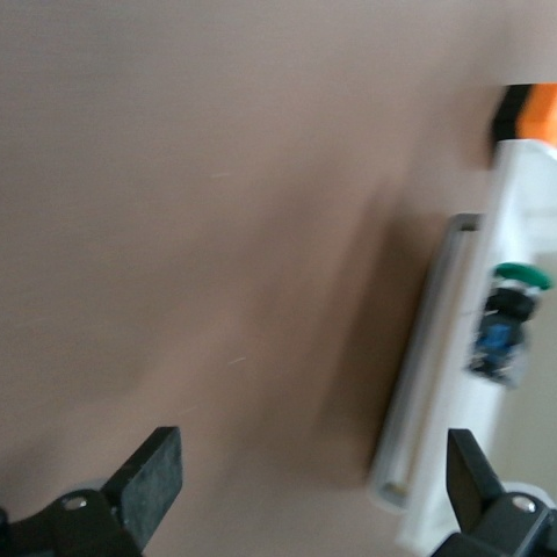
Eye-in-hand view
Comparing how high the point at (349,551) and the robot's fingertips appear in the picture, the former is lower.
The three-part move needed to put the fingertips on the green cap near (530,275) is 13.3 centimeters to the right, 5.6 centimeters up and 13.4 centimeters forward.
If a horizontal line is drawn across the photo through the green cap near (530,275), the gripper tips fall below it.
